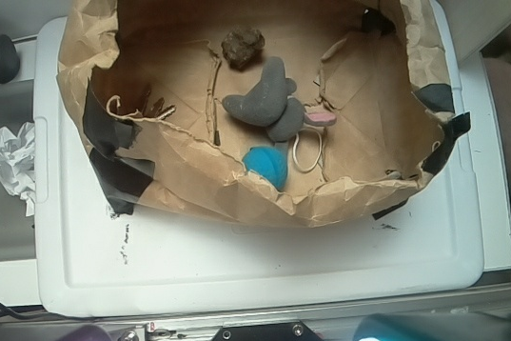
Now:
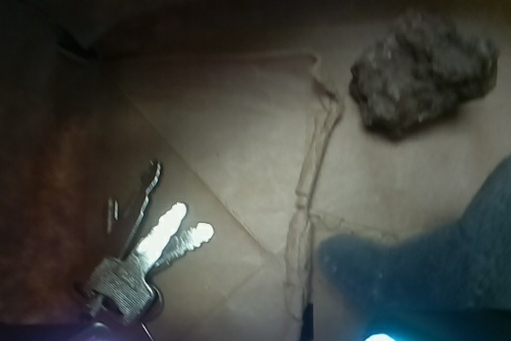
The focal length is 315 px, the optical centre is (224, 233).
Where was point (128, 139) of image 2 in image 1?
[137, 77]
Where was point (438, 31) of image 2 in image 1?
[244, 29]
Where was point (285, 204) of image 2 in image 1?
[203, 94]
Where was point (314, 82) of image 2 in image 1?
[209, 50]
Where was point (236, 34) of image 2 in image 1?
[179, 36]
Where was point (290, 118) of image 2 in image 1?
[202, 65]
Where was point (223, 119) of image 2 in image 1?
[176, 67]
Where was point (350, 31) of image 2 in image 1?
[220, 34]
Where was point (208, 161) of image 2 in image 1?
[172, 83]
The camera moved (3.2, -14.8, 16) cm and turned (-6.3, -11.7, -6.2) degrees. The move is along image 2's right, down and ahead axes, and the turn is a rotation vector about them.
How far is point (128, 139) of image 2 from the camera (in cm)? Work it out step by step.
In image 1: (137, 77)
Lens distortion: small
Without the rotation = (137, 77) rotated by (6.3, 11.7, 6.2) degrees = (220, 31)
Shift in y = 31 - 139 = -108 px
Pixels from centre = 31 - 233 = -202 px
Depth = (focal length · move down - pixels from centre · move ahead) / shift = (315 · (-14.8) - (-202) · 16) / (-108) = (-4662 - (-3232)) / (-108) = -1430 / (-108) = 13.2 cm
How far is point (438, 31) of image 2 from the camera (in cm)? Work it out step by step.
In image 1: (244, 29)
Lens distortion: too large to triangulate
Depth by eye ≈ 7.8 cm
